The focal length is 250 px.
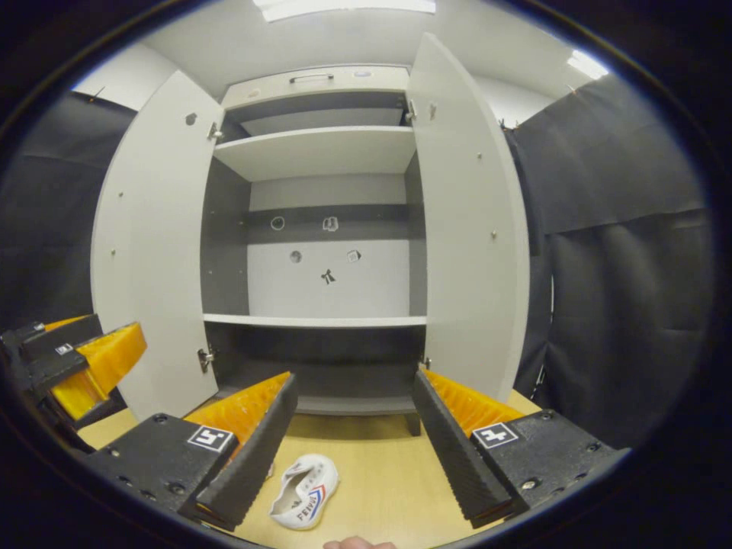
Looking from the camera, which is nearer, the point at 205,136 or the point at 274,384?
the point at 274,384

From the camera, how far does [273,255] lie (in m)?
0.693

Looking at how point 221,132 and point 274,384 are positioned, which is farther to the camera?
point 221,132

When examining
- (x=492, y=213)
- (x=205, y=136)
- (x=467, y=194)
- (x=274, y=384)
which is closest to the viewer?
(x=274, y=384)

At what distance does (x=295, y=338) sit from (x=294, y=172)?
0.559 meters

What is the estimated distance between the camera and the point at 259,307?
694mm

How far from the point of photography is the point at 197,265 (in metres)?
0.417

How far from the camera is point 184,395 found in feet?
0.976

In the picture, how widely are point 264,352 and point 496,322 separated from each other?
0.665 meters

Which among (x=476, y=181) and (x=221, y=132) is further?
(x=221, y=132)

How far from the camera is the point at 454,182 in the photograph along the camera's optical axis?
0.279 metres

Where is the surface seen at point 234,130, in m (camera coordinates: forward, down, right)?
(0.496, -0.465, -0.356)

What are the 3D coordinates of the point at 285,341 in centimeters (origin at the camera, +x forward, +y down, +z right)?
(66.1, 22.4, -23.3)

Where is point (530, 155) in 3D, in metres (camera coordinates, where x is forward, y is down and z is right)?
(0.869, -0.678, 0.839)

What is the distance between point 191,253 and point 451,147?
499 millimetres

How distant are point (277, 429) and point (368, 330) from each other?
0.577m

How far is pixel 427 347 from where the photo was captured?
0.391 meters

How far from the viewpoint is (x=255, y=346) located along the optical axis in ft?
2.153

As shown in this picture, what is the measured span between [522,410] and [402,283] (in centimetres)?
57.6

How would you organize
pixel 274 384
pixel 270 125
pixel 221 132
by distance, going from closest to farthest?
1. pixel 274 384
2. pixel 221 132
3. pixel 270 125

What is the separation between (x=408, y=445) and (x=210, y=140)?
893 millimetres

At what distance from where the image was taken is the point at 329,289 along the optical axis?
0.696 metres

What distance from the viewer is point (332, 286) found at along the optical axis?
69.6cm
